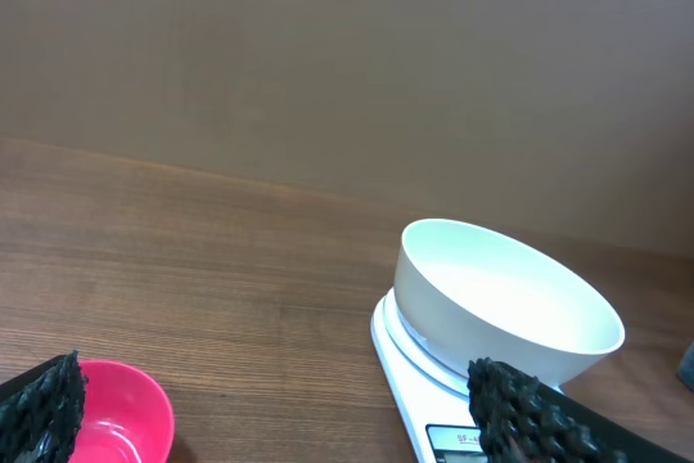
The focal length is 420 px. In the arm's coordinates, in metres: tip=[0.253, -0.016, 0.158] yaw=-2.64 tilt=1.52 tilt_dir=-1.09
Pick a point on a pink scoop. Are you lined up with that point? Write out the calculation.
Pink scoop: at (126, 432)
Going straight down, the gripper lands: below the image
Offset right in the image ≈ -0.056 m
Offset up in the image ≈ 0.084 m
Image right, in the arm's axes = (cos(yaw), sin(yaw)) = (cos(-2.64), sin(-2.64)) = (-0.877, -0.481)
Image up, in the arm's axes = (-sin(yaw), cos(yaw)) = (0.481, -0.877)
Move = offset right × image right + offset up × image up = -0.056 × (-0.877, -0.481) + 0.084 × (0.481, -0.877) = (0.090, -0.047) m
Target = tip + move = (0.253, -0.016) + (0.090, -0.047) = (0.343, -0.063) m
Distance to move = √(0.090² + (-0.047)²) = 0.102 m
Lined up (within 0.02 m)? 0.102 ≥ 0.02, so no
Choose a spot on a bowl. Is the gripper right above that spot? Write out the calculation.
Bowl: at (495, 302)
Going straight down, the gripper lands: below the image
Offset right in the image ≈ 0.234 m
Offset up in the image ≈ 0.244 m
Image right, in the arm's axes = (cos(yaw), sin(yaw)) = (cos(-2.64), sin(-2.64)) = (-0.877, -0.481)
Image up, in the arm's axes = (-sin(yaw), cos(yaw)) = (0.481, -0.877)
Move = offset right × image right + offset up × image up = 0.234 × (-0.877, -0.481) + 0.244 × (0.481, -0.877) = (-0.088, -0.327) m
Target = tip + move = (0.253, -0.016) + (-0.088, -0.327) = (0.165, -0.343) m
Distance to move = √((-0.088)² + (-0.327)²) = 0.339 m
Lined up (within 0.02 m)? 0.339 ≥ 0.02, so no
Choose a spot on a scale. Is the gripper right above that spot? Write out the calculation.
Scale: at (429, 387)
Going straight down, the gripper lands: below the image
Offset right in the image ≈ 0.143 m
Offset up in the image ≈ 0.145 m
Image right, in the arm's axes = (cos(yaw), sin(yaw)) = (cos(-2.64), sin(-2.64)) = (-0.877, -0.481)
Image up, in the arm's axes = (-sin(yaw), cos(yaw)) = (0.481, -0.877)
Move = offset right × image right + offset up × image up = 0.143 × (-0.877, -0.481) + 0.145 × (0.481, -0.877) = (-0.056, -0.196) m
Target = tip + move = (0.253, -0.016) + (-0.056, -0.196) = (0.197, -0.212) m
Distance to move = √((-0.056)² + (-0.196)²) = 0.204 m
Lined up (within 0.02 m)? 0.204 ≥ 0.02, so no
